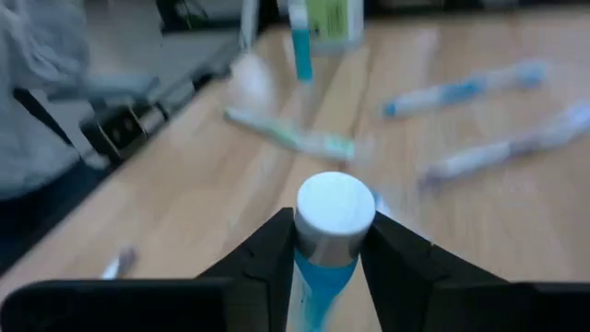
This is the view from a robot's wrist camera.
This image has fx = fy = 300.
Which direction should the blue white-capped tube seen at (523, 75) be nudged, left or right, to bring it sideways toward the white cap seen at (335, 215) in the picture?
left

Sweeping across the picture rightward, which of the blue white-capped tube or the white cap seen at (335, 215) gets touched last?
the blue white-capped tube

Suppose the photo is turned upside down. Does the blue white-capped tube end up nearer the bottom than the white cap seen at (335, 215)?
yes

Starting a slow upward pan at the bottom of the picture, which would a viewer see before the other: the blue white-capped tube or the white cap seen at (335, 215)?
the white cap

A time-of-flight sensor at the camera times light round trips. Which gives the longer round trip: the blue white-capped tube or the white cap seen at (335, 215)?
the blue white-capped tube

